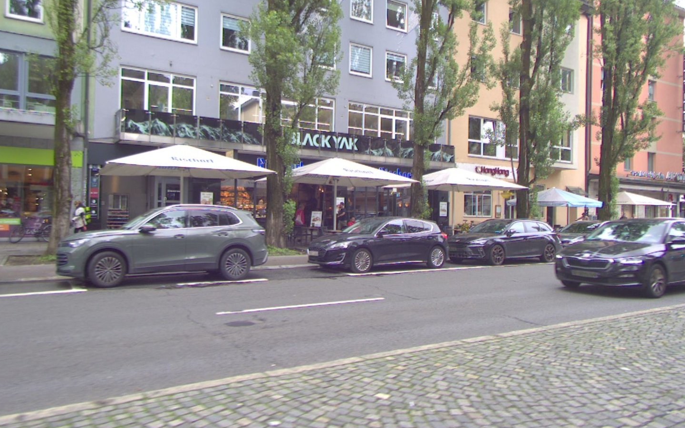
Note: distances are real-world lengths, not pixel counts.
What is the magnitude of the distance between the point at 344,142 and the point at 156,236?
15.2m

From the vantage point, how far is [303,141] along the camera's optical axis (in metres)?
22.5

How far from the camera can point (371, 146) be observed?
24386mm

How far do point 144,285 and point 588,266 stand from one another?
8995 mm

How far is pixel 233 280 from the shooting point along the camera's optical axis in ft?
31.9

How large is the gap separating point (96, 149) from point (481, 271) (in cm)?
1530

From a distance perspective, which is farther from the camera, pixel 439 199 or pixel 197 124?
pixel 439 199

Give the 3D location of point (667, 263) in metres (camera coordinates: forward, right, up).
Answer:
(9.67, 6.24, -0.92)

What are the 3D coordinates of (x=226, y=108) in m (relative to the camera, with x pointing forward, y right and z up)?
(26.62, -6.81, 5.90)

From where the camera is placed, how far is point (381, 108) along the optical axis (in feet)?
90.7

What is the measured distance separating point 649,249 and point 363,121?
78.9 feet

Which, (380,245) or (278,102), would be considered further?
(278,102)

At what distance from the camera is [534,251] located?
16.4 metres

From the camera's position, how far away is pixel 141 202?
21665mm

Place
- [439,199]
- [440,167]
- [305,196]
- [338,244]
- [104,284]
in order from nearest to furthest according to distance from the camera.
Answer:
[104,284] → [338,244] → [440,167] → [439,199] → [305,196]

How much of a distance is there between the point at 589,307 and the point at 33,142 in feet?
61.3

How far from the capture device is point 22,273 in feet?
32.6

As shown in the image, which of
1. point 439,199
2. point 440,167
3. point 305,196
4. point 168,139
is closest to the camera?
point 168,139

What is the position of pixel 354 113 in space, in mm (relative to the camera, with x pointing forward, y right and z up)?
(29266, 698, 6006)

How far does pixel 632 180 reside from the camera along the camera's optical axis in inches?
1497

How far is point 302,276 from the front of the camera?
1052 centimetres

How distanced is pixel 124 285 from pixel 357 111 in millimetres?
21941

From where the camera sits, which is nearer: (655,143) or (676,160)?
(655,143)
